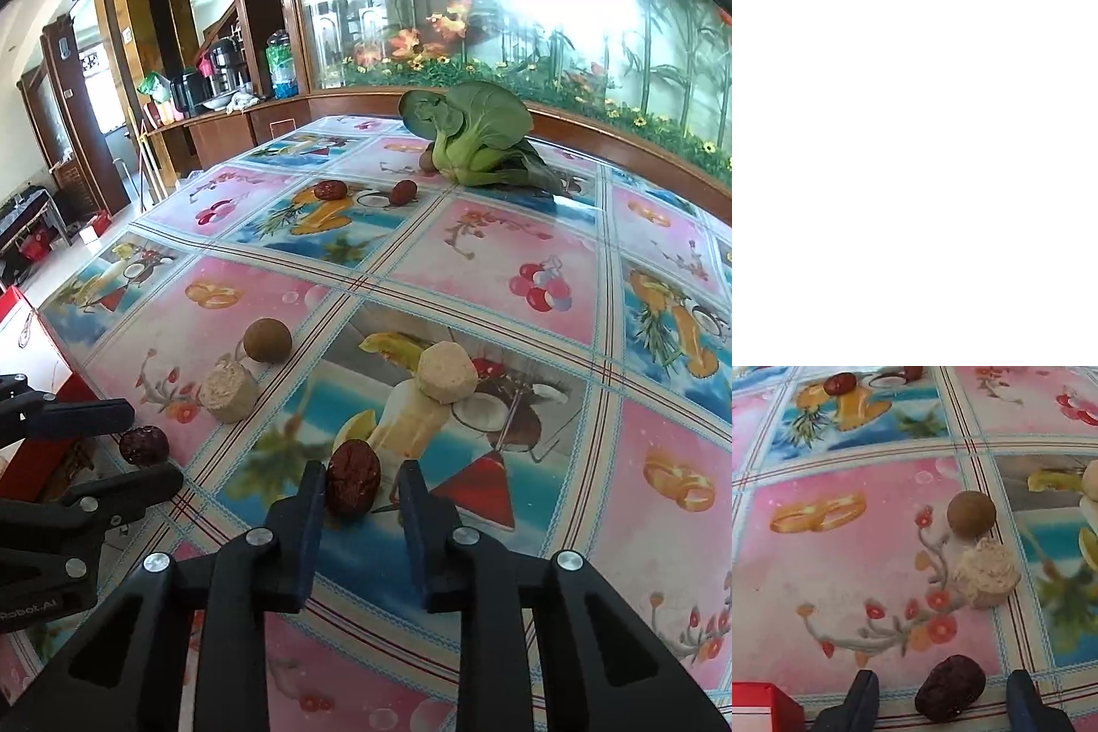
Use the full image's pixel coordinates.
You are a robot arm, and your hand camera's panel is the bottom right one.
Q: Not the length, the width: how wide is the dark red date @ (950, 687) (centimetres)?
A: 1.9 centimetres
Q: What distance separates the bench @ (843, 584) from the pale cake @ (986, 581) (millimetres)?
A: 63 millimetres
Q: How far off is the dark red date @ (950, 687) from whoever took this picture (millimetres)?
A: 113 millimetres
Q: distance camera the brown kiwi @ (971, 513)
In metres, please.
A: 0.146 metres
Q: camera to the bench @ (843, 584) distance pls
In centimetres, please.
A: 14.8 centimetres
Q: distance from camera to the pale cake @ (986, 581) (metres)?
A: 0.129 metres
